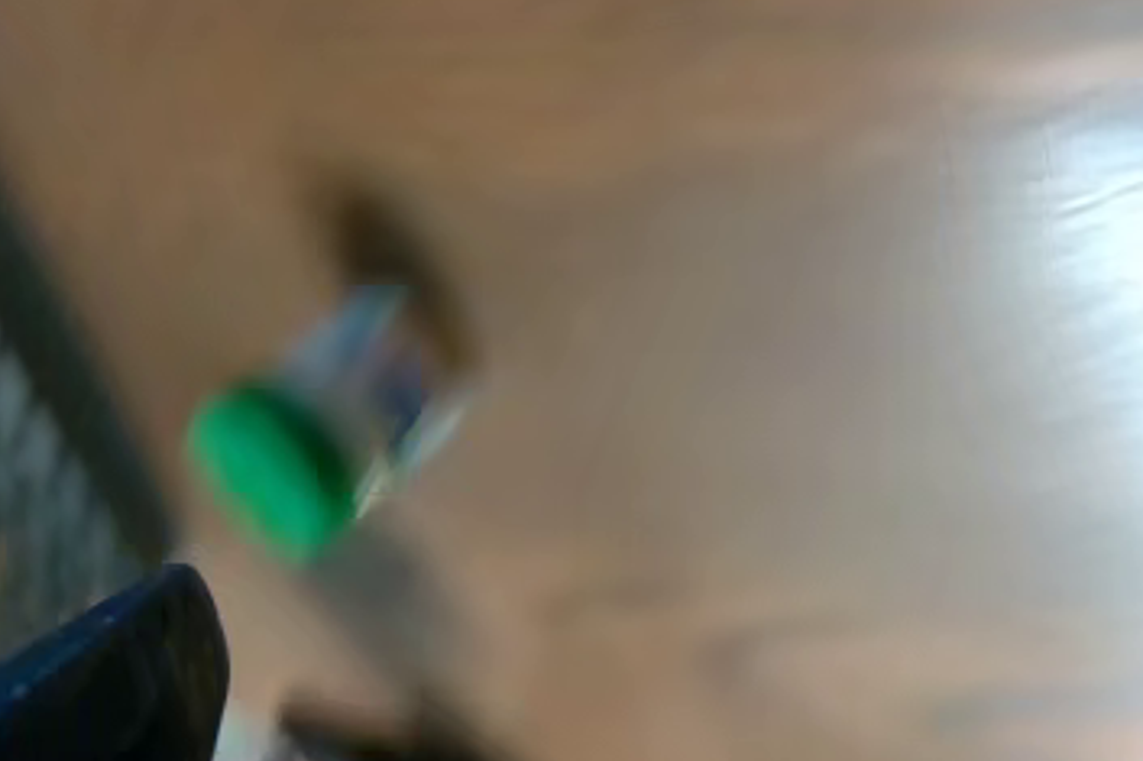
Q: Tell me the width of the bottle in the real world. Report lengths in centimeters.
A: 6.1 centimetres, roughly.
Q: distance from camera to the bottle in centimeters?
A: Roughly 36.5 centimetres from the viewpoint.
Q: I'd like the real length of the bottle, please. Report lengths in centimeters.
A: About 9.6 centimetres.
